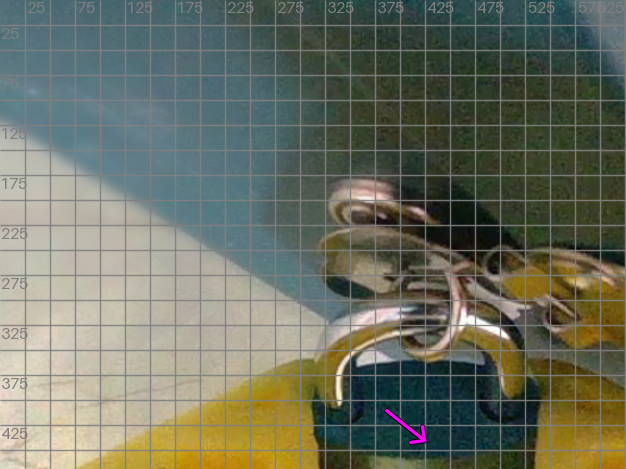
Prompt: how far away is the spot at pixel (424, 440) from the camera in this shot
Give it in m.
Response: 0.078 meters

